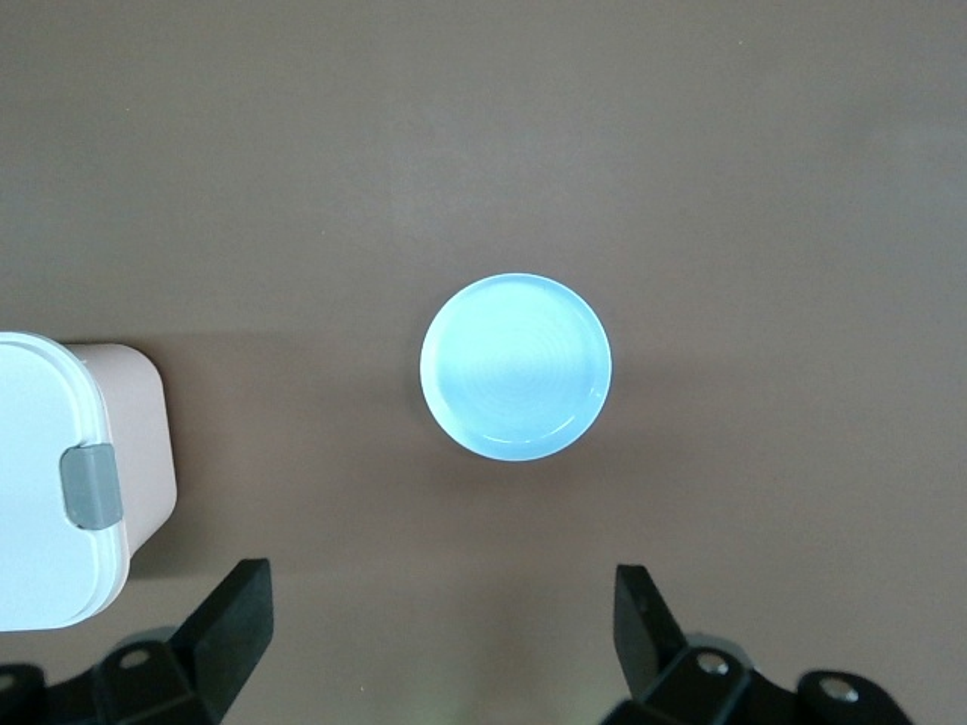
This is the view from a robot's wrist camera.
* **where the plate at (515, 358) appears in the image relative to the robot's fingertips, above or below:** Above.
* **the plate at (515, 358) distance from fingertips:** 424 mm.
